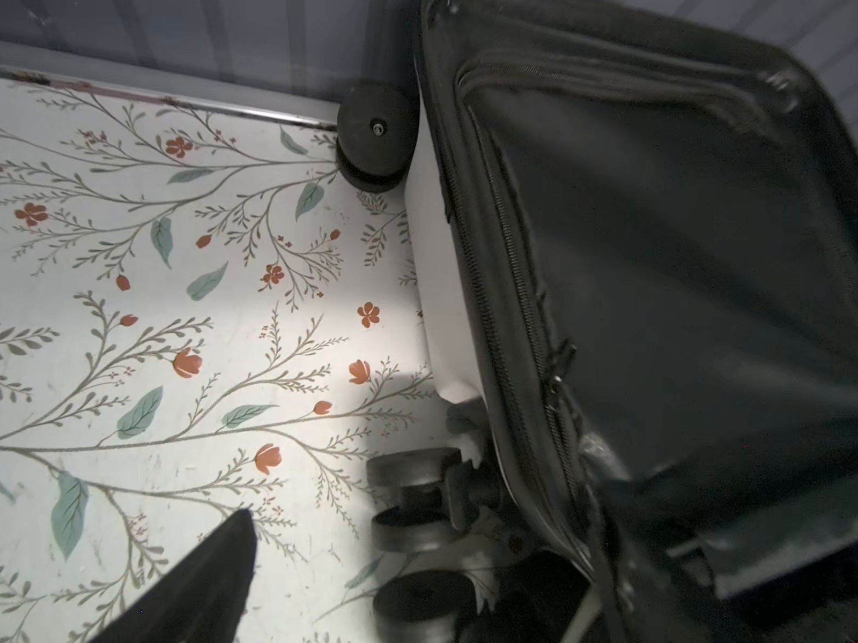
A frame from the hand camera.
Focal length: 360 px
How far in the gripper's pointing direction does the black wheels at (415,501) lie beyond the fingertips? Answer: 0.075m
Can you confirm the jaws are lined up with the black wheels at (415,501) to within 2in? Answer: no
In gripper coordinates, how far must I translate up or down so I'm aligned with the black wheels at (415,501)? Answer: 0.084m down
